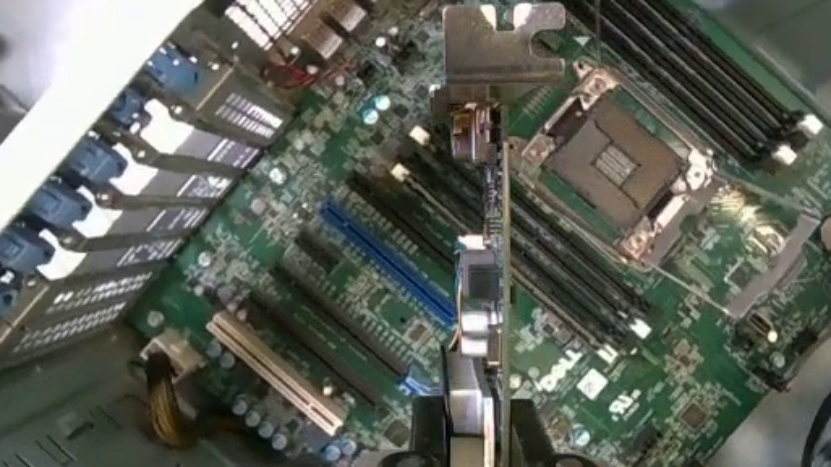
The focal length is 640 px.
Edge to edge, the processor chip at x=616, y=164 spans 5.5 centimeters.
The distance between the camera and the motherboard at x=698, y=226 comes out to 33.2 centimeters.
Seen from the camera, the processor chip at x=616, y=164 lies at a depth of 33.1 centimeters.
